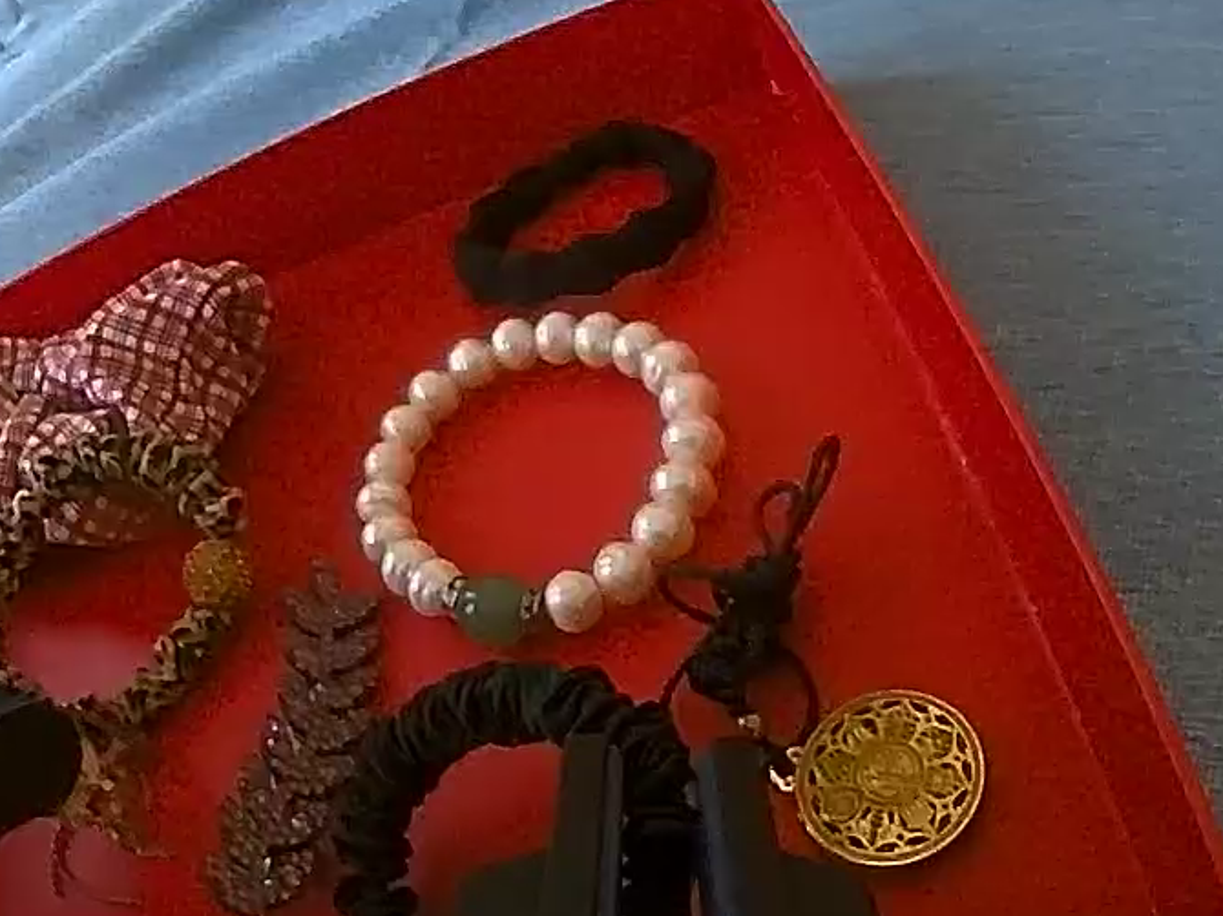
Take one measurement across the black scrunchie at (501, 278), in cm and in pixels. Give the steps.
Physical span ≈ 5.8 cm
Edge pixels: (467, 287), (707, 151)
Span in the image = √((707 − 467)² + (287 − 151)²) = 276 px
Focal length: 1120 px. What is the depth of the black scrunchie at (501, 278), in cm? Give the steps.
Distance = focal length × physical span / span in the image = 1120 × 5.8 / 276 = 23.5 cm
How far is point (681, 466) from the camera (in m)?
0.177
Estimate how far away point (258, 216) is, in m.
0.258
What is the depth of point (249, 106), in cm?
33.6
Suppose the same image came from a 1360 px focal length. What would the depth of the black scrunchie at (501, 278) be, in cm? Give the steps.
Distance = focal length × physical span / span in the image = 1360 × 5.8 / 276 = 28.6 cm
